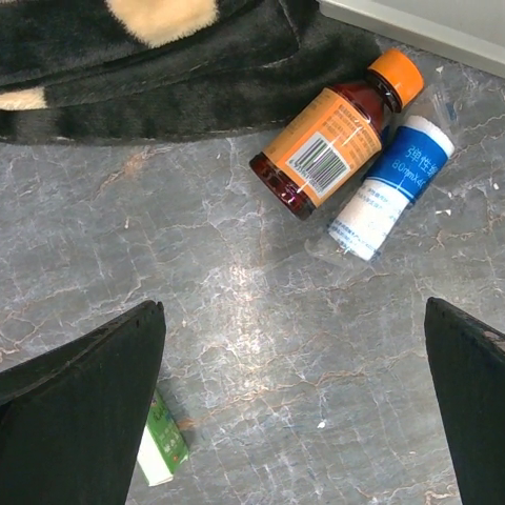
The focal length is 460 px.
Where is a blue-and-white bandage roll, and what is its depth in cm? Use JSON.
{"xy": [401, 174], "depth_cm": 24.1}
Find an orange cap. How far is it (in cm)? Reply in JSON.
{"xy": [391, 65], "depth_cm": 23.4}
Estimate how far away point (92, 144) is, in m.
0.278
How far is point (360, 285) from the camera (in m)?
0.277
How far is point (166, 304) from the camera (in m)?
0.285
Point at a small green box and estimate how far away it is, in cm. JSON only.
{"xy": [162, 452], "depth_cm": 25.7}
